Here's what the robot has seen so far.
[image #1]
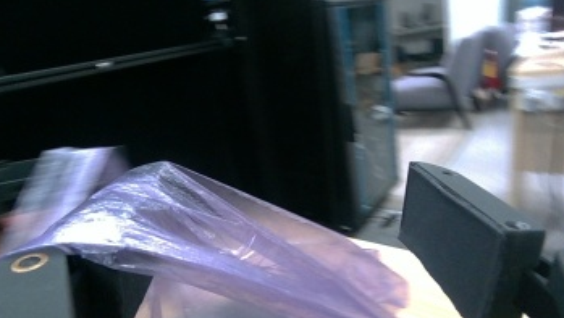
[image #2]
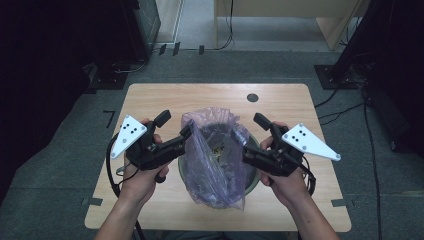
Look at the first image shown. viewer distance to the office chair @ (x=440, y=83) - 3.0 meters
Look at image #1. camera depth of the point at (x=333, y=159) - 1.5 meters
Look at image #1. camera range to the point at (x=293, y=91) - 1.5 meters
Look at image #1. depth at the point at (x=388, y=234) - 1.7 meters
